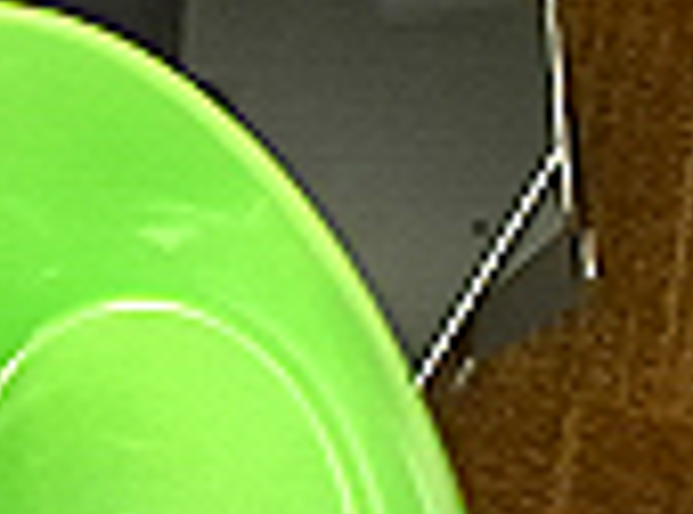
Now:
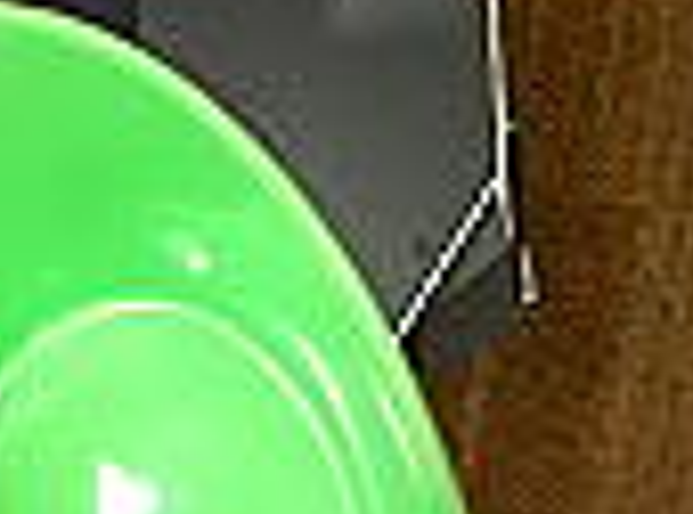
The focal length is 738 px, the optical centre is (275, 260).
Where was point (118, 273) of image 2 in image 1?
moved
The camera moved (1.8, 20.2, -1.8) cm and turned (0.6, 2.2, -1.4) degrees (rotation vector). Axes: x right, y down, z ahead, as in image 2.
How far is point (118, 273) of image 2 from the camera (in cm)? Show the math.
Match in image 1: it moved, so can't triangulate
Estimated depth ≈ 17.7 cm
